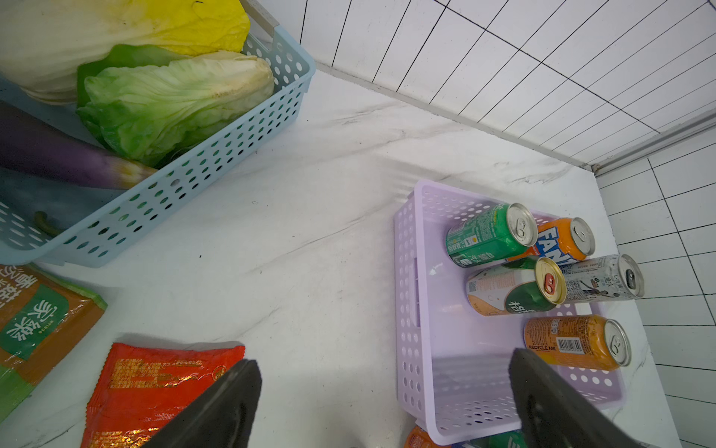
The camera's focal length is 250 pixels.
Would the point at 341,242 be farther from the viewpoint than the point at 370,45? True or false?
false
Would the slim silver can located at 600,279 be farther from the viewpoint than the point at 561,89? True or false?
false
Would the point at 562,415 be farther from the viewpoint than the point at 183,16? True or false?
false
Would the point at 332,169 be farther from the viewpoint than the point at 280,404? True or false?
true
